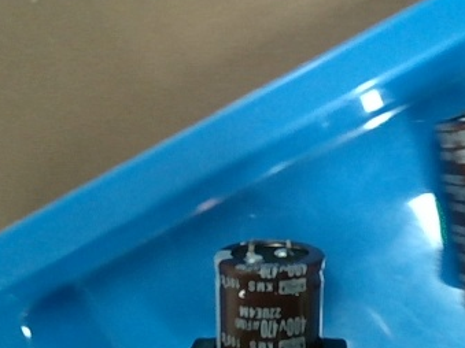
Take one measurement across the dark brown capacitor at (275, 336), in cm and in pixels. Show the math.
Actual span ≈ 2.6 cm
Edges: (218, 336), (320, 336)
Span in the image = 320 - 218 = 102 px
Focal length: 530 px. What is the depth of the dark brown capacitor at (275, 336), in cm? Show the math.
Depth = focal length × actual span / span in the image = 530 × 2.6 / 102 = 13.5 cm
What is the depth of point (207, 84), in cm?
17.1
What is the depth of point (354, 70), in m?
0.139
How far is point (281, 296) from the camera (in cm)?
13.0
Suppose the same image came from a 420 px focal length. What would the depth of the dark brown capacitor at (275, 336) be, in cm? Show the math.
Depth = focal length × actual span / span in the image = 420 × 2.6 / 102 = 10.7 cm
